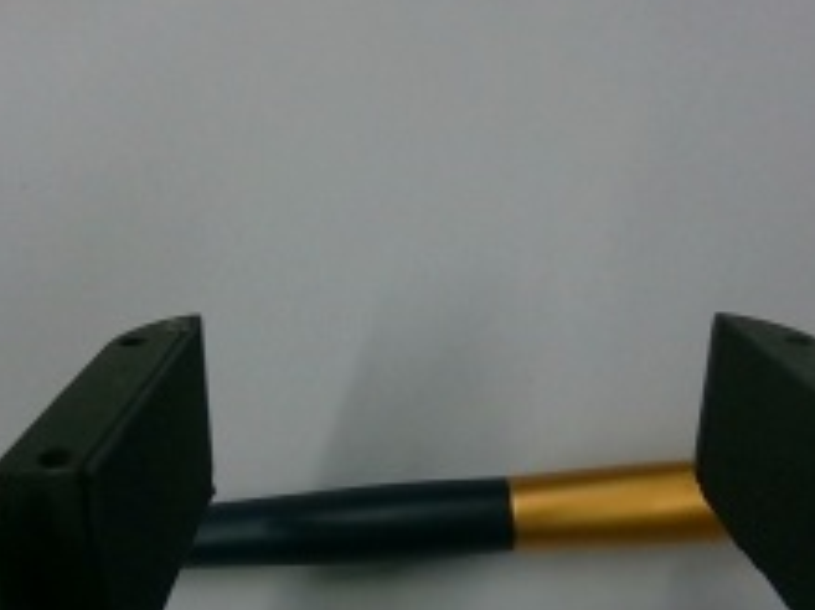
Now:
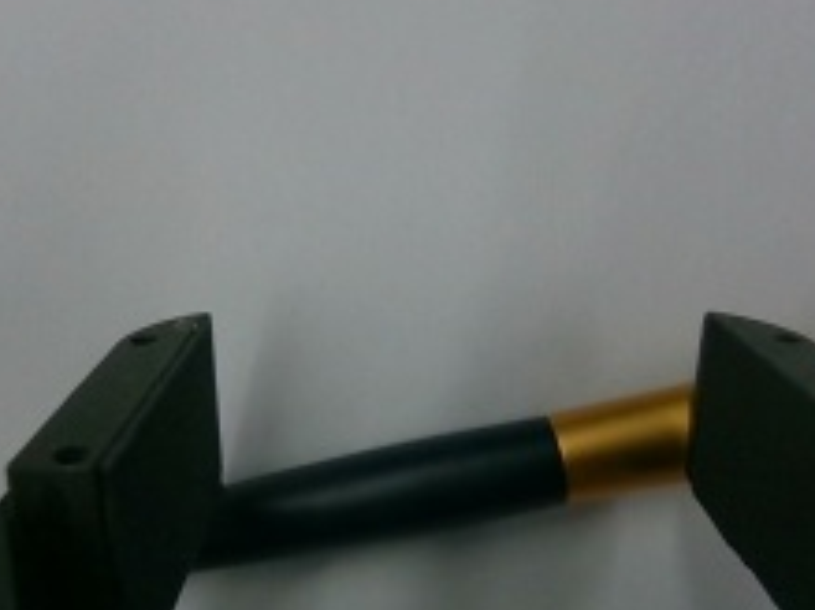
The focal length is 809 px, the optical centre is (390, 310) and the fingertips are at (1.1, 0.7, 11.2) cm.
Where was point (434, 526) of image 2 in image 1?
[400, 557]
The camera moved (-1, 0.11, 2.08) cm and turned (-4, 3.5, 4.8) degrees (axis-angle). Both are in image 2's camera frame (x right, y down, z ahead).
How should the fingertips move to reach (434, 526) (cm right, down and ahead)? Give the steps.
Same point in image 1: (400, 557)
Lens distortion: small
With the camera's turn undone = (400, 557) rotated by (4, -3.5, -4.8) degrees = (369, 497)
Disparity in x = 369 - 434 = -65 px
Pixels from centre = 369 - 390 = -21 px
Depth = (focal length * move right - pixels from centre * move ahead) / disparity = (809 * (-1) - (-21) * 2.08) / (-65) = (-809 - (-43.68)) / (-65) = -765.32 / (-65) = 11.8 cm
Right of the camera = (x - centre x) * depth / focal length = (434 - 390) * 11.8 / 809 = 0.6 cm
Down from the camera = (y - centre y) * depth / focal length = (526 - 310) * 11.8 / 809 = 3.2 cm
Offset = (right, down, depth) - fingertips = (0.6, 3.2, 11.8) - (1.1, 0.7, 11.2) = (-0.5, 2.5, 0.6) cm
Is that point where the fingertips would close? no
